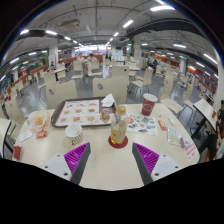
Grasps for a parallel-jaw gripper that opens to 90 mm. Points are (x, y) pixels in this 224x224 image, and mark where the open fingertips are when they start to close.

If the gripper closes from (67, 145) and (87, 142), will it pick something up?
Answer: No

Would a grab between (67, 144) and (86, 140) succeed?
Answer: No

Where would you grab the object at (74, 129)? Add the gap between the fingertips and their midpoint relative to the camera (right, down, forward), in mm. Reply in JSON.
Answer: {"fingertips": [[66, 138], [84, 131]], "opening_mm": 90, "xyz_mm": [-170, 109, 365]}

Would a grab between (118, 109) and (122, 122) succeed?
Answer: Yes

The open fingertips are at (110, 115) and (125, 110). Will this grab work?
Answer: Yes

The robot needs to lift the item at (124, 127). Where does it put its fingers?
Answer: [[111, 115], [129, 117]]

